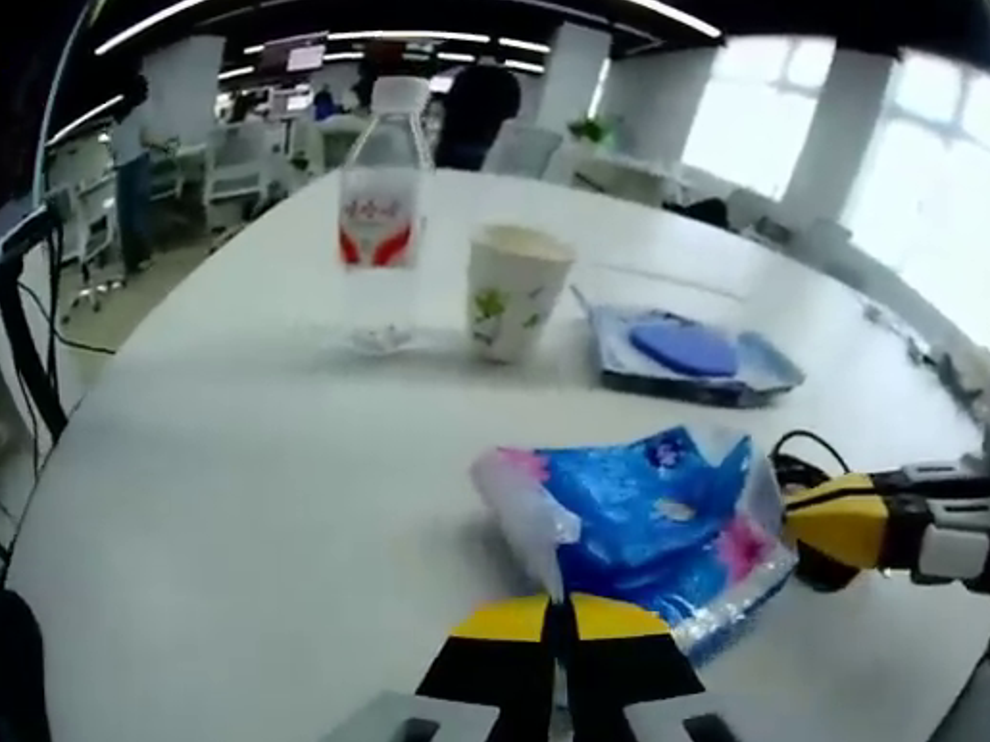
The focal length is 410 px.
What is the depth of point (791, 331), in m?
0.52
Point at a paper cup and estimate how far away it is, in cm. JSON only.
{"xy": [519, 266], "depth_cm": 22.5}
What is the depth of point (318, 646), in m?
0.12
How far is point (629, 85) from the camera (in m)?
4.09
